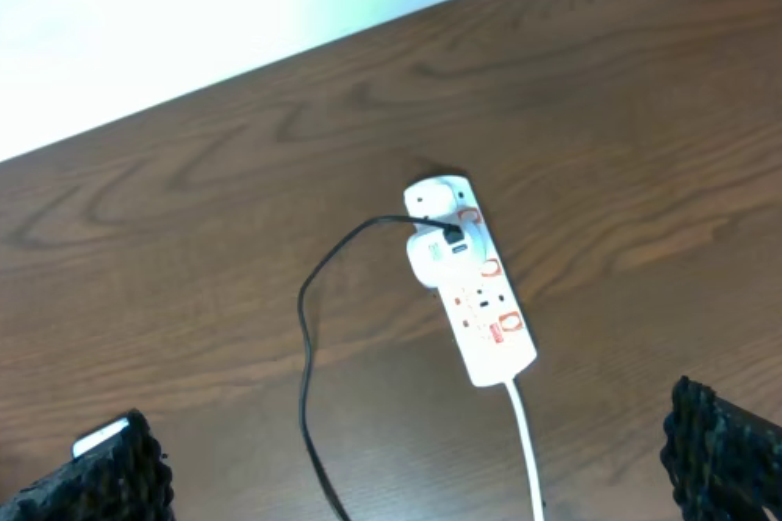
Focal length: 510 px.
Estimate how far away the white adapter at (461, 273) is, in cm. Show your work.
Actual span ≈ 20.6 cm
Edges: (423, 180), (505, 381)
Span in pixels = √((505 − 423)² + (381 − 180)²) = 217 px
Distance = focal length × actual span / span in pixels = 510 × 20.6 / 217 = 48.4 cm
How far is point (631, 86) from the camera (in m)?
0.528
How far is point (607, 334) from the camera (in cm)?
47.9
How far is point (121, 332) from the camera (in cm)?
54.0
